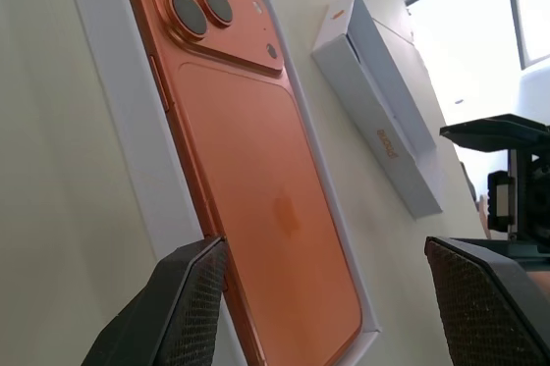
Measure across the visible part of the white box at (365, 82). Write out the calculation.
Actual size ≈ 19.7 cm
Endpoints: (328, 9), (432, 213)
Size in pixels = √((432 − 328)² + (213 − 9)²) = 229 px
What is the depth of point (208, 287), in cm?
8.9
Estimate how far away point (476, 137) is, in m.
0.20
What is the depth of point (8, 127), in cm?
9.8
